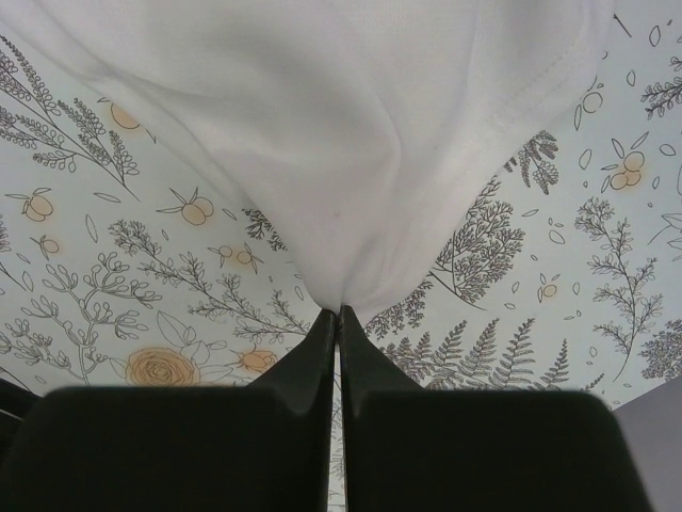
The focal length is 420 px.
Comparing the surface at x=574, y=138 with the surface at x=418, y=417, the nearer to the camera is the surface at x=418, y=417.
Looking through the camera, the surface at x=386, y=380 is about 0.082 meters away.
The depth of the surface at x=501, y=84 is 0.161 meters.
